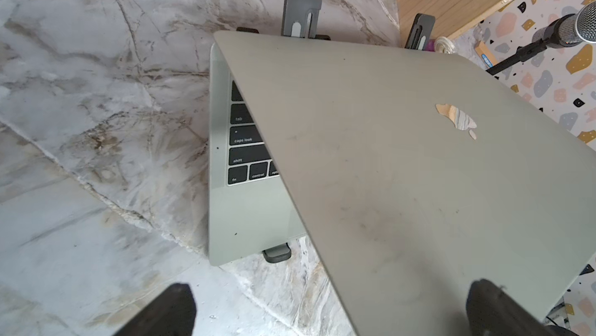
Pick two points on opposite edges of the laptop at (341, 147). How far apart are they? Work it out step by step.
True size ≈ 20.6 cm
Endpoints: (218, 49), (547, 312)
Size in the image = sqrt((547 - 218)^2 + (312 - 49)^2) = 421 px
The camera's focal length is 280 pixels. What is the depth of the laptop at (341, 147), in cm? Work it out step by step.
Depth = focal length * true size / size in the image = 280 * 20.6 / 421 = 13.7 cm
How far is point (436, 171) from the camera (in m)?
0.160
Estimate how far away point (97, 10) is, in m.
0.292
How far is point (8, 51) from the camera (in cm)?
24.9
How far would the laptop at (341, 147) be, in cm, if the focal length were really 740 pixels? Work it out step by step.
Depth = focal length * true size / size in the image = 740 * 20.6 / 421 = 36.2 cm
